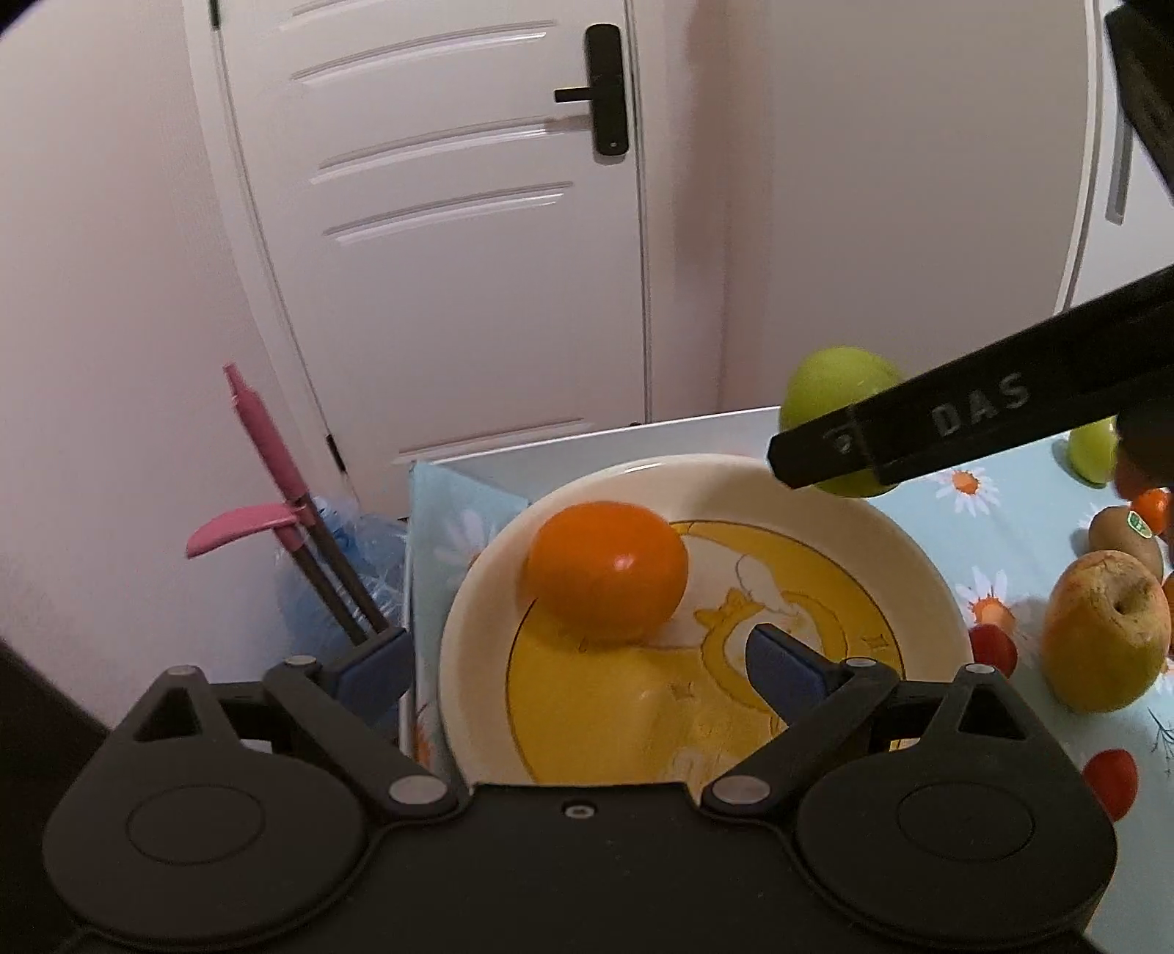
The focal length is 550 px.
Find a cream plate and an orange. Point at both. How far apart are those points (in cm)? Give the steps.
Cream plate: at (910, 565), depth ≈ 20.2 cm
Orange: at (605, 569), depth ≈ 19.1 cm
Gap in the image plane ≈ 13.2 cm
Depth gap = 20.2 − 19.1 = 1.1 cm
Straight-line distance = √(gap in the image plane² + depth gap²) = √(13.2² + 1.1²) = 13.2 cm
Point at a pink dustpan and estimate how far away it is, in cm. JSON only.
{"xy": [249, 525], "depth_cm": 36.1}
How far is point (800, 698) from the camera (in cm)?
10.9
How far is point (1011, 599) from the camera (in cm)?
21.5
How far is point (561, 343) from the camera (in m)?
1.155
